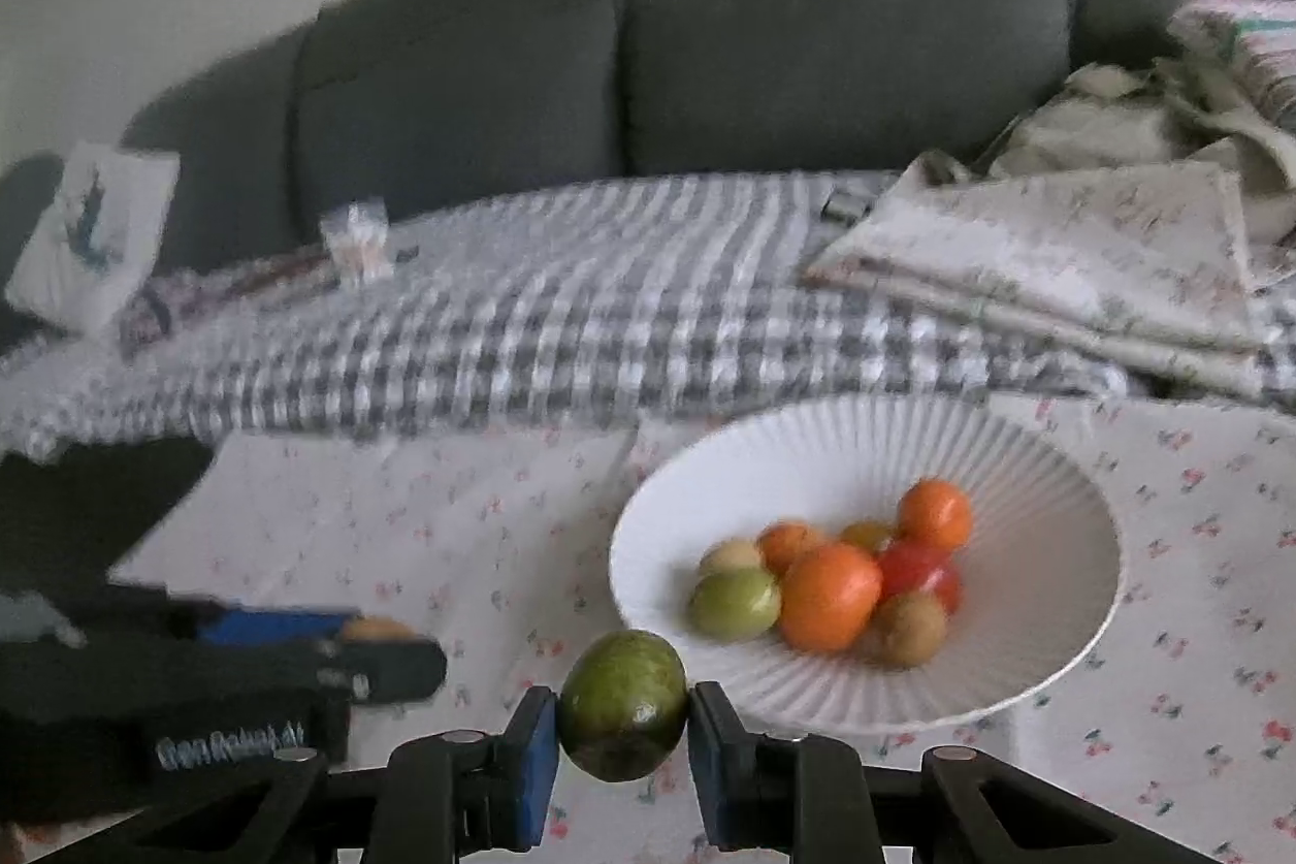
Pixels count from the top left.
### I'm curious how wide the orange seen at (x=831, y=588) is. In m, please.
I'd put it at 0.036 m.

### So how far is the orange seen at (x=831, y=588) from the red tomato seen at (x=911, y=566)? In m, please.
It's about 0.040 m.

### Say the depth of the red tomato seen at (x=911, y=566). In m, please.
The red tomato seen at (x=911, y=566) sits about 0.287 m away.

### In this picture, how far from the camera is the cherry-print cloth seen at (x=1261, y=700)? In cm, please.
It's 21.5 cm away.

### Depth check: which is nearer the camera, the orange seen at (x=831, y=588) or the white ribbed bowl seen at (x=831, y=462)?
That would be the orange.

